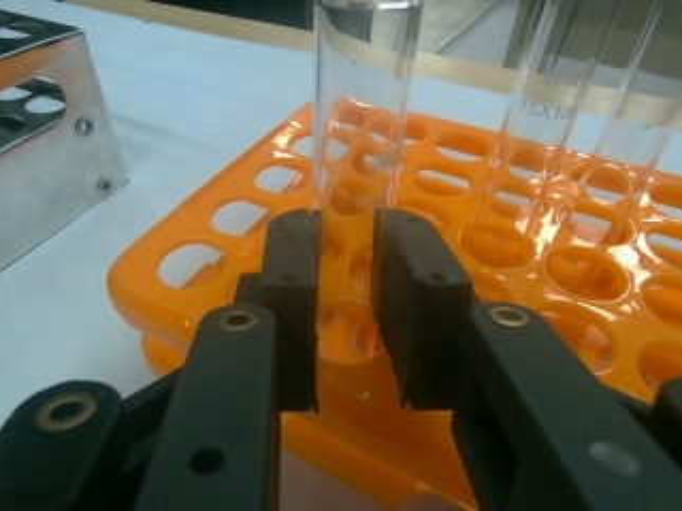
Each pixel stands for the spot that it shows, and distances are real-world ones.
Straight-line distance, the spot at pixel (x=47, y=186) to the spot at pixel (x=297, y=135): 0.109 m.
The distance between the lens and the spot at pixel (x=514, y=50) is 1.375 m.
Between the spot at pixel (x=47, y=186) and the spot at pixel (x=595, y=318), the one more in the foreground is the spot at pixel (x=595, y=318).
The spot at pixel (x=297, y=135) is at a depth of 0.166 m.
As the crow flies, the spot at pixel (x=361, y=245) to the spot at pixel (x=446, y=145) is 0.103 m.
